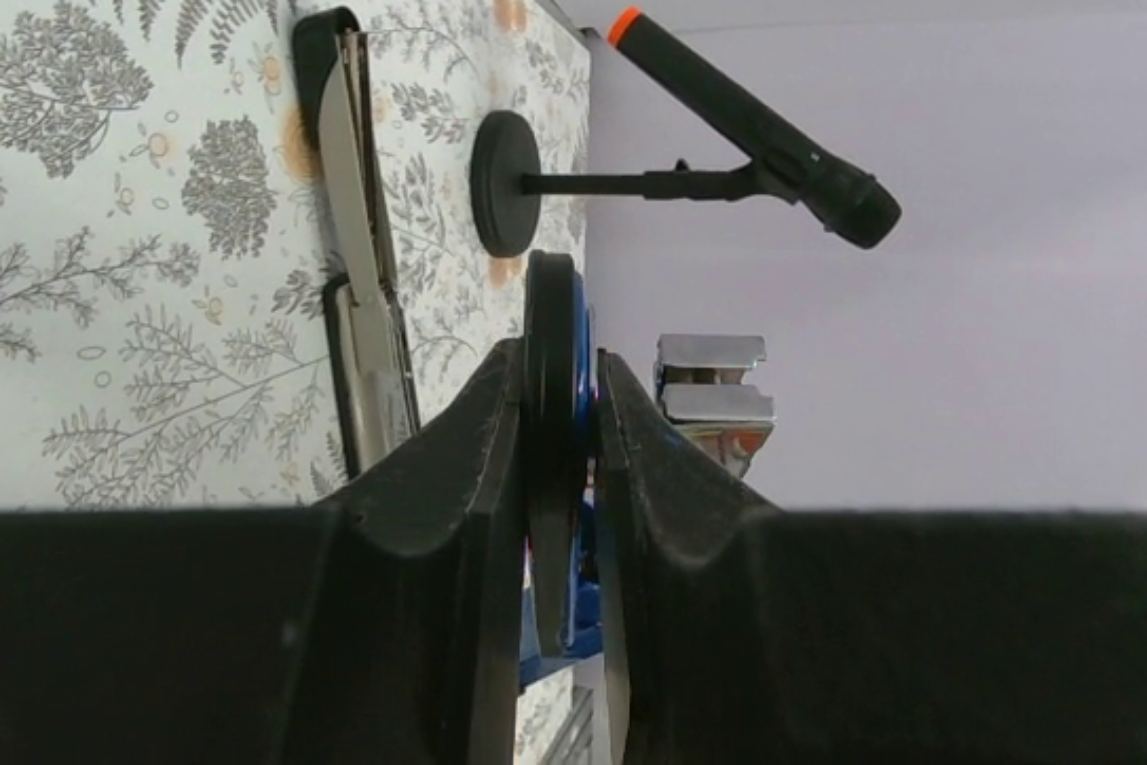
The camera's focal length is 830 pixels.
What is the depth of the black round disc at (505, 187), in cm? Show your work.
Real size ≈ 11.1 cm
Edge pixels: (505, 110), (505, 256)
Apparent size = 256 - 110 = 146 px
Depth = focal length * real size / apparent size = 830 * 11.1 / 146 = 63.1 cm
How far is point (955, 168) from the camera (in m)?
0.837
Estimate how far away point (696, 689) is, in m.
0.051
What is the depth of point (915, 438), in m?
0.843
